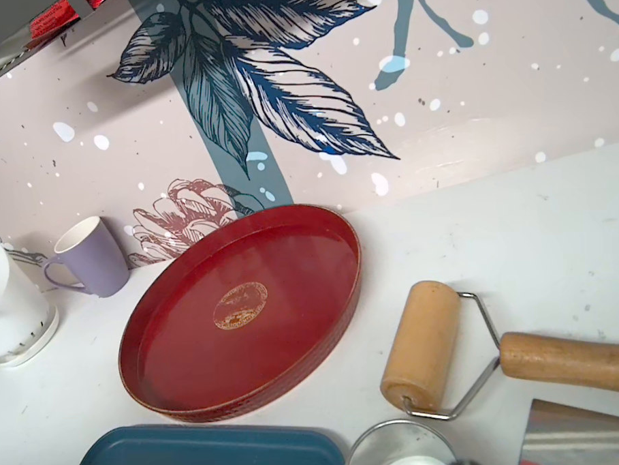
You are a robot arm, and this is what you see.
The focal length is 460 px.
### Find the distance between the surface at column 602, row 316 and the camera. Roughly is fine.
375 mm.

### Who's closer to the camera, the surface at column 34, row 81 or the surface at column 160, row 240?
The surface at column 34, row 81.

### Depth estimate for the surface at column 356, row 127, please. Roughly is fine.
568 mm.

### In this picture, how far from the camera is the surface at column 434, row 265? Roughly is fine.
474 mm.

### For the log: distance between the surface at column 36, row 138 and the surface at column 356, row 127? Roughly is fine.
470 mm.

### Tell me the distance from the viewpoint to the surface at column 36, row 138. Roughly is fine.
627 mm.

